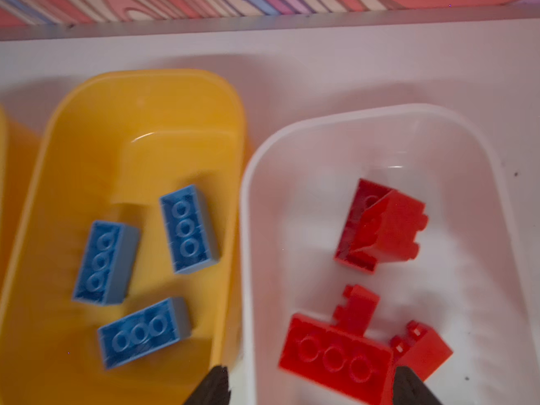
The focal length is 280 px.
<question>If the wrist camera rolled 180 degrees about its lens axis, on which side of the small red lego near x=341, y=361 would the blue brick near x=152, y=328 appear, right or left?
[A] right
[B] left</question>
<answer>A</answer>
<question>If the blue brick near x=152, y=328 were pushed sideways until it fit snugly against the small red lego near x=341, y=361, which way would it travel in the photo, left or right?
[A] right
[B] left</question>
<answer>A</answer>
